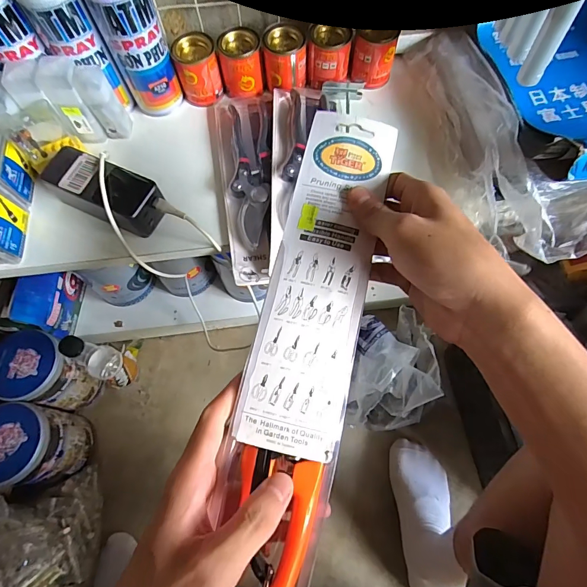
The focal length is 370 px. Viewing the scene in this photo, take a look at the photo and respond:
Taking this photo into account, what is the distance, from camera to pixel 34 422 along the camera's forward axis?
1.844 feet

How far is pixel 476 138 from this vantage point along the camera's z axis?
1.490ft

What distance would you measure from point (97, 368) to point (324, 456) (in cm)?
58.5

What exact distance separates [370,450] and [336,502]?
0.104 meters

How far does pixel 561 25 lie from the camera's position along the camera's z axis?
0.328 m

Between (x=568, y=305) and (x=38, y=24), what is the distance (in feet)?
2.623

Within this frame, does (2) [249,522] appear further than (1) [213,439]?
No

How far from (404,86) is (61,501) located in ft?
2.672

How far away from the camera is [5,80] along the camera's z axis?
41.2 centimetres

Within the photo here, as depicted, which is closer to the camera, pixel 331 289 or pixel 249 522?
pixel 249 522

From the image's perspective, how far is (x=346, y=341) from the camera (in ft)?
0.844

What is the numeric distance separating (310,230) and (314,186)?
0.117 ft

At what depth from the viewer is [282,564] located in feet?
0.755

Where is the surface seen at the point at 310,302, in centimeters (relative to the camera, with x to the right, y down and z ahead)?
(1.2, 0.6, 26.0)

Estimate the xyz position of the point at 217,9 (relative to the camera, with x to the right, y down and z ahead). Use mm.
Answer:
(-101, -380, 500)

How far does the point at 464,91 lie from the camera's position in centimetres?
46.8

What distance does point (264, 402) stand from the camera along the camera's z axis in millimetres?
247

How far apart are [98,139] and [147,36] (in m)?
0.145

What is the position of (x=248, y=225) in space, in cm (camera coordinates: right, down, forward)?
(-5.3, -8.1, 44.1)

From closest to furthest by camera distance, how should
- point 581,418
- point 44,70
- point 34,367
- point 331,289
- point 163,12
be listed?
point 581,418 < point 331,289 < point 44,70 < point 163,12 < point 34,367

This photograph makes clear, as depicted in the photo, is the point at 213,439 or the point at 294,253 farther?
the point at 294,253

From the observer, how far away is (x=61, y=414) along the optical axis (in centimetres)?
65.0

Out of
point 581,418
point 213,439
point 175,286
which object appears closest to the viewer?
point 581,418
